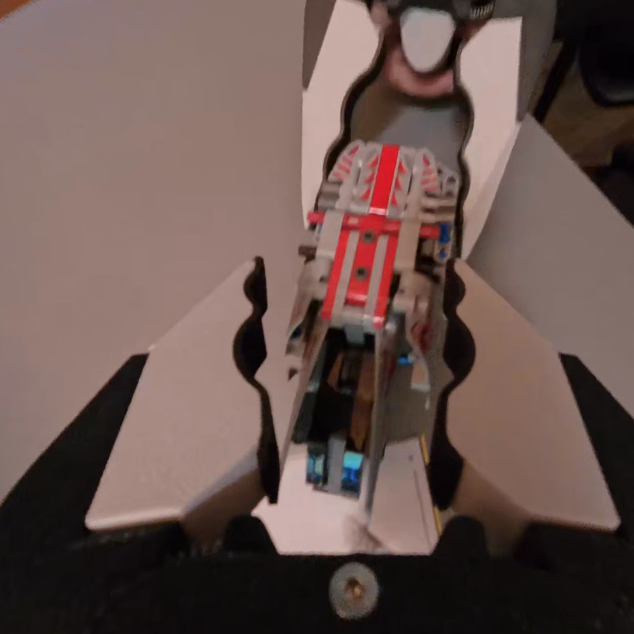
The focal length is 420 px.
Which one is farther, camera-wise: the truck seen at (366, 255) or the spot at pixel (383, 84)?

The spot at pixel (383, 84).

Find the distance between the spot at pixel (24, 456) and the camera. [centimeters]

About 27.3 cm.

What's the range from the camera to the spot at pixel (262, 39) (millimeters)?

About 307 mm.

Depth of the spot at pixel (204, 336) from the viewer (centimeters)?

About 10.1 cm.

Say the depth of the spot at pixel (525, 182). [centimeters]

About 24.8 cm.

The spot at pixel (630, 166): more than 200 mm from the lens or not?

Yes.

